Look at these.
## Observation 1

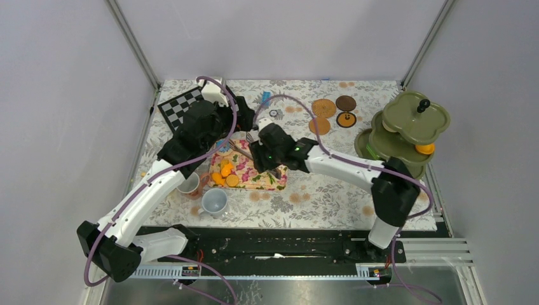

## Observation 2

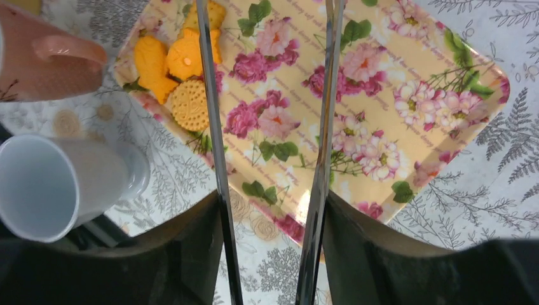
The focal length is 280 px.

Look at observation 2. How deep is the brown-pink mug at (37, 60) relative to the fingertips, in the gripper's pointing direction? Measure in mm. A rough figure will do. About 113 mm along the axis.
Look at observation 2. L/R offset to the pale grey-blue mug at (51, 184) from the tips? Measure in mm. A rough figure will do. Just about 200 mm left.
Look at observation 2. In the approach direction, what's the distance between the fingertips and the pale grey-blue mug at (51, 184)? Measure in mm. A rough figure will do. 56 mm from the fingertips.
